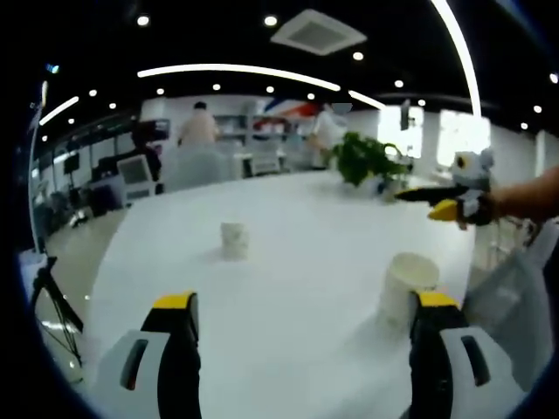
In the comparison between the surface at (341,114) and the smooth white table at (288,262), the closer to the camera is the smooth white table at (288,262).
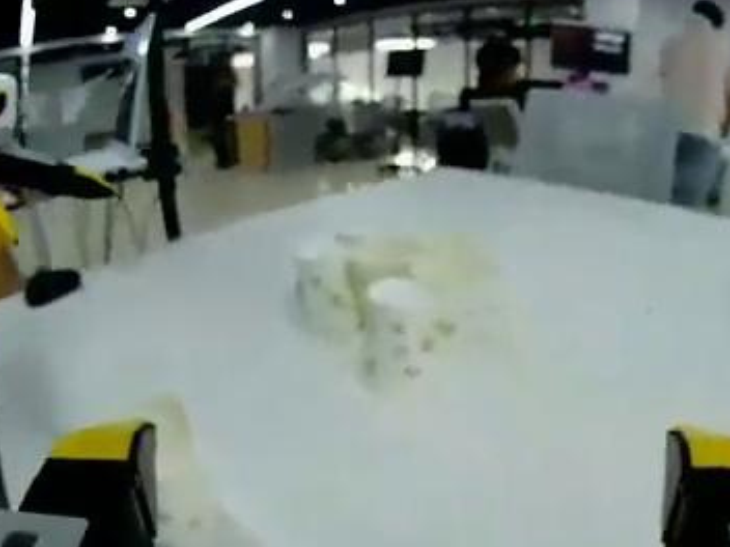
In the comparison between the surface at (359,48) and the white table at (592,419), the closer to the camera is the white table at (592,419).
